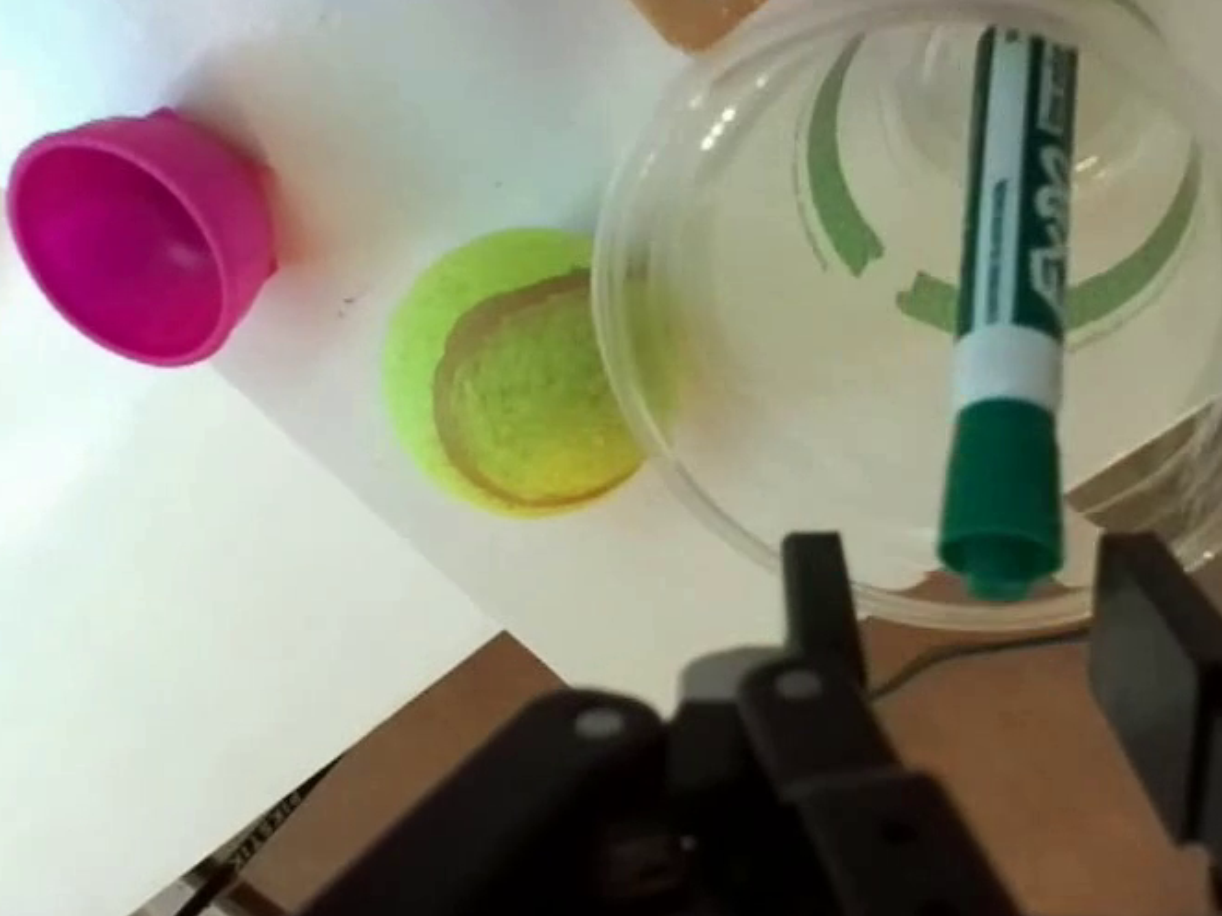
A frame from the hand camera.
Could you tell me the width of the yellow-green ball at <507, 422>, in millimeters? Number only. 45
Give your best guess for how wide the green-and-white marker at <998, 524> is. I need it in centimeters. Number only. 1.5
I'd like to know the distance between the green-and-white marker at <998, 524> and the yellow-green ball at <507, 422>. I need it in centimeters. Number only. 12.3
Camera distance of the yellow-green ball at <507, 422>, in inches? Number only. 10.5
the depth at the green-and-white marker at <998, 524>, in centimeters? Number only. 17.4
